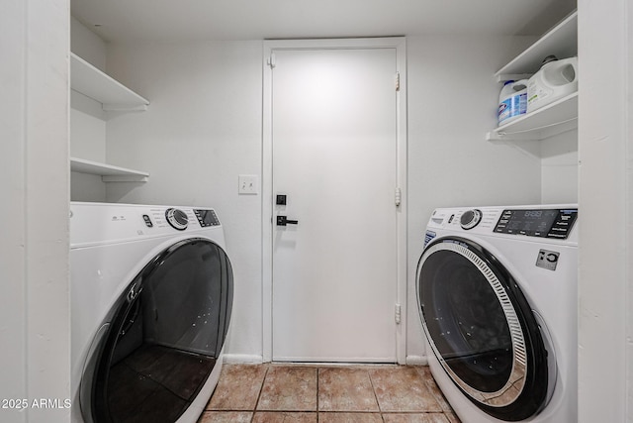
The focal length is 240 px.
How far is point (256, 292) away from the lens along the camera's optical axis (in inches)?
57.2

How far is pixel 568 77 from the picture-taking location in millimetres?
1122

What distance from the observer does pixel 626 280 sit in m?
0.36

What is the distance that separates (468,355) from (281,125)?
4.64 feet

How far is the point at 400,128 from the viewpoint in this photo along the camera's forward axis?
4.66 feet

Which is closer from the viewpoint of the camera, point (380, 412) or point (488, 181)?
point (380, 412)

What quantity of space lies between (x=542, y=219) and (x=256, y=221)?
127cm

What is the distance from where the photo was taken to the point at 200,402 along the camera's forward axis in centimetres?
105

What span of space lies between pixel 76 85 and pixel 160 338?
4.55ft

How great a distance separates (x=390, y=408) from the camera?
44.2 inches

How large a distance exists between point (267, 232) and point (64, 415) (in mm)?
1073

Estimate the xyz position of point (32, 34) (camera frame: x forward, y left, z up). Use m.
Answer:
(0.35, 0.41, 0.26)

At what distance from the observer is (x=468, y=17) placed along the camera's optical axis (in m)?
1.28

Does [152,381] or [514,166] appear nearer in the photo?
[152,381]

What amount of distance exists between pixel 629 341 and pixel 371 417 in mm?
1052

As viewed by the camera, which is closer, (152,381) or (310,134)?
(152,381)

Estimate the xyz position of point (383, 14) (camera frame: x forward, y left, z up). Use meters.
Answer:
(1.26, -0.35, 1.03)

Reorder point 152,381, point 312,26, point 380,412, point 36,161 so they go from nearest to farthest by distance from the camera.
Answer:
point 36,161
point 152,381
point 380,412
point 312,26

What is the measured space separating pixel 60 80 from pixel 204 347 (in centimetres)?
102

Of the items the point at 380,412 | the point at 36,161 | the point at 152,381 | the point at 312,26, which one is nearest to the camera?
the point at 36,161

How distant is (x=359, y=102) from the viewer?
1.43 m

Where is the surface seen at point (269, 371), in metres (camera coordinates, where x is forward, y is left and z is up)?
(1.36, 0.27, -0.91)

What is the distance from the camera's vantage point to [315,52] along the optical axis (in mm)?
1432
